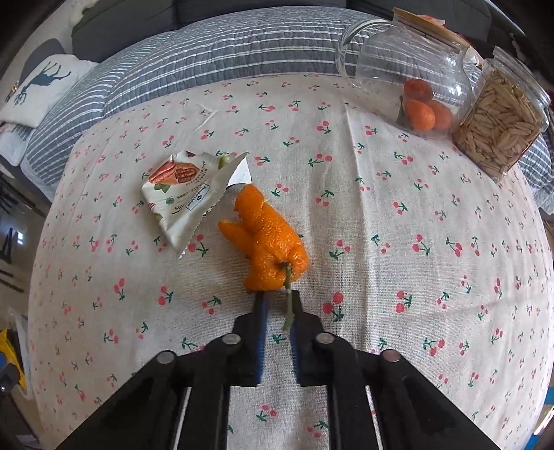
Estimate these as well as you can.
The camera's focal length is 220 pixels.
Could you check which is nearer to the camera, point column 264, row 60 or point column 168, row 359? Tell me briefly. Should be point column 168, row 359.
Which is further into the scene, point column 329, row 369 or point column 306, row 104? Tell me briefly. Point column 306, row 104, I'd say.
Report the depth value at point column 226, row 354. Answer in millimetres. Roughly is fine. Tell me briefly. Around 65 millimetres.
Point column 430, row 244 or point column 369, row 127: which one is farther away from the camera? Answer in a sentence. It would be point column 369, row 127.
Compute the norm of the vector from point column 226, row 354 to point column 329, row 369. Answer in millimetres. Roughly is fine. Answer in a sentence. It comes to 37 millimetres.
What's the length of the vector from point column 430, row 244 to point column 306, row 104 in millimetres? Roughly is fine. Tell me briefly. ~175 millimetres
